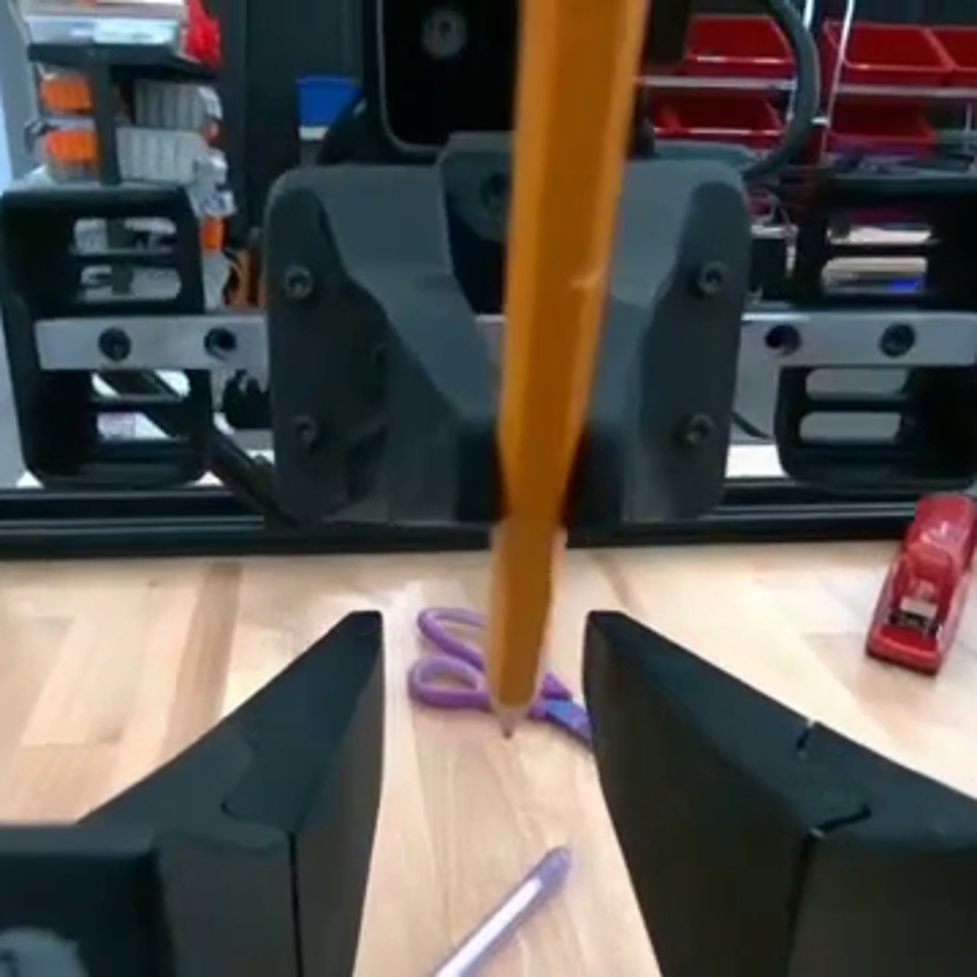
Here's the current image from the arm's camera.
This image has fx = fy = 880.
The axial distance from the jaws to the pen at (541, 883) is 17 centimetres.
Per the wrist feed, pointing the jaws at the orange pencil at (571, 261) needs a move up.
To line the gripper up with the pen at (541, 883), it should move 4 centimetres right and 20 centimetres down.
